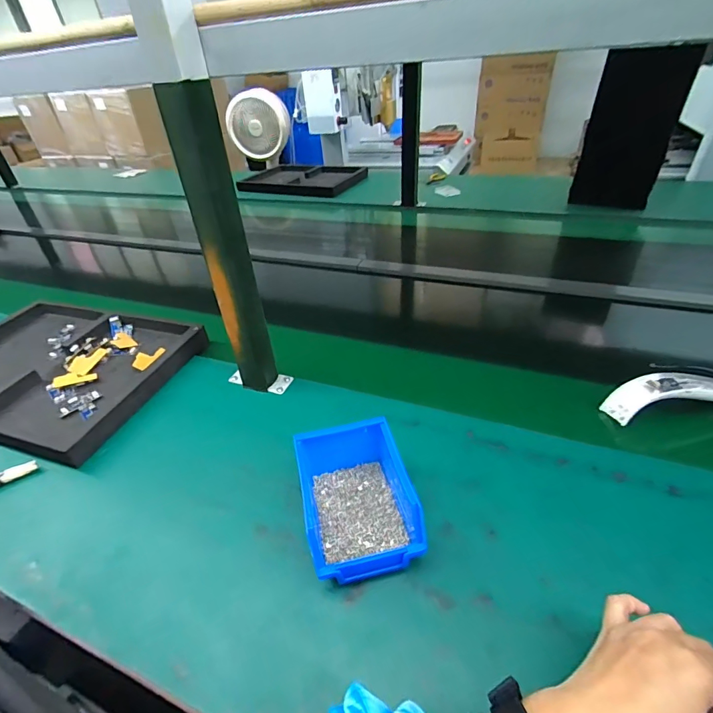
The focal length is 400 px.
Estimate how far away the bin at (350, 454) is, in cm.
43.4
